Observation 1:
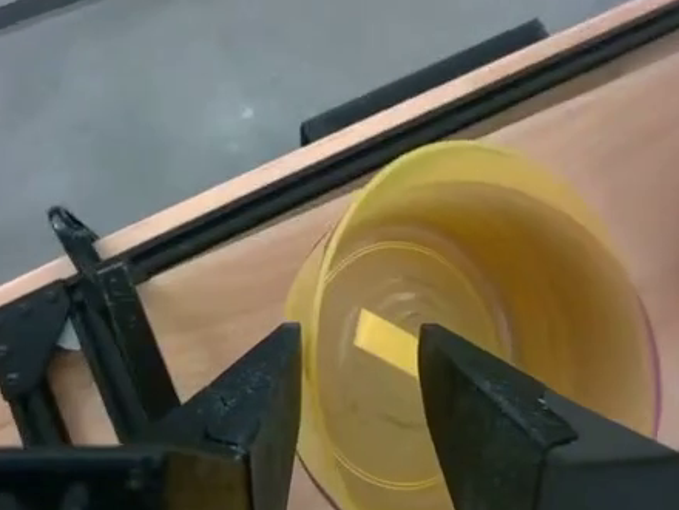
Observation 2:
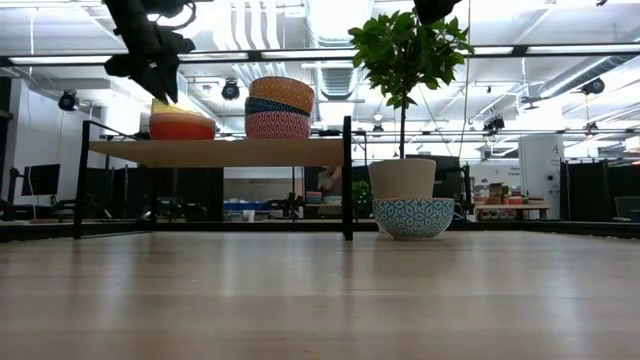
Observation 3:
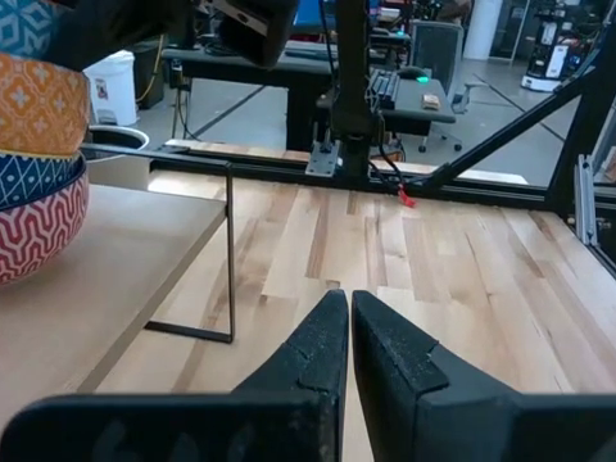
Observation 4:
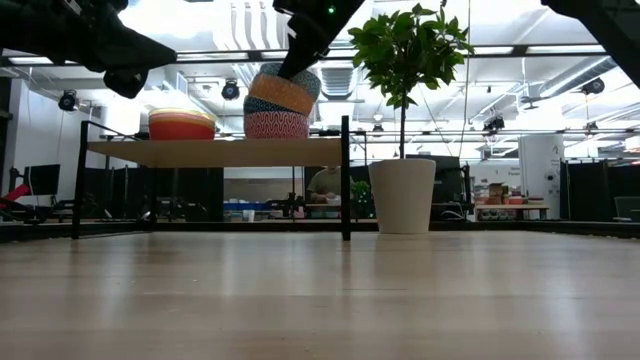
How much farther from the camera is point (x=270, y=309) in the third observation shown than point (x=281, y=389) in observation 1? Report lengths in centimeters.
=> 39
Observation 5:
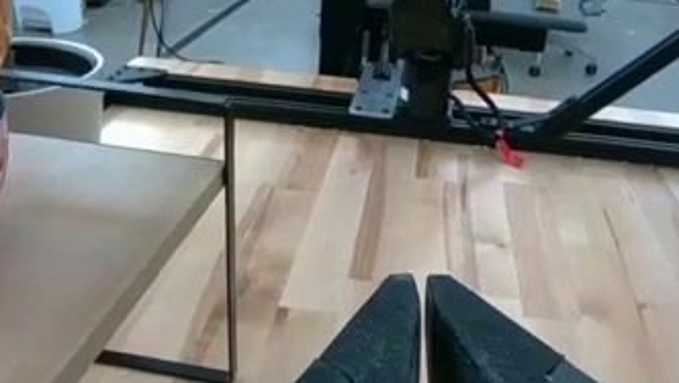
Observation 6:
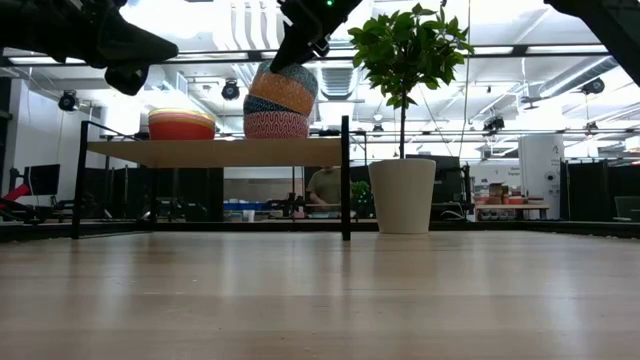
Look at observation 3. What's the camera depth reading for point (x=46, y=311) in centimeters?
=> 21
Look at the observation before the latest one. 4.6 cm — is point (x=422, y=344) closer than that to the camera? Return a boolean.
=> False
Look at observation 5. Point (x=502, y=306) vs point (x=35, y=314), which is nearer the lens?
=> point (x=35, y=314)
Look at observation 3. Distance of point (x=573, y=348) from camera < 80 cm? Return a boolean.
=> True
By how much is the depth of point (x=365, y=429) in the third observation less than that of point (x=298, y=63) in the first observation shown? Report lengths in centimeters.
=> 101
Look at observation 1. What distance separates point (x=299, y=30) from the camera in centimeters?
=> 139
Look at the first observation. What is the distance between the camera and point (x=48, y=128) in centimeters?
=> 128
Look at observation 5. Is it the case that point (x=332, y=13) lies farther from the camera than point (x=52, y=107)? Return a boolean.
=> True
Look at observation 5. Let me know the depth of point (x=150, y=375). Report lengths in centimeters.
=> 42
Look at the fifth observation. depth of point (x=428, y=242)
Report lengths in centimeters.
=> 58
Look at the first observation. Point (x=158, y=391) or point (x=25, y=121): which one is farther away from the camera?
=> point (x=25, y=121)
